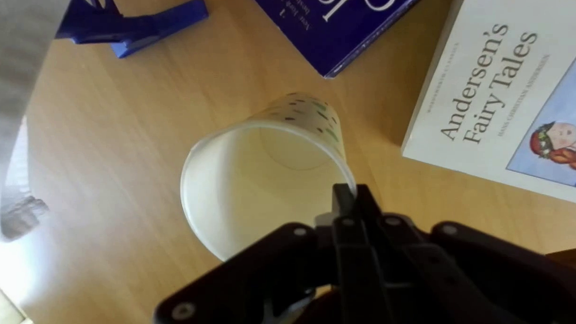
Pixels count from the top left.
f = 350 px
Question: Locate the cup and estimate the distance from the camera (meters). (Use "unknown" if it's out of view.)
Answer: <265, 181>, 0.231 m

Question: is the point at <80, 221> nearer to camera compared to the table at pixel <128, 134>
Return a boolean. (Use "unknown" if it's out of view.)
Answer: false

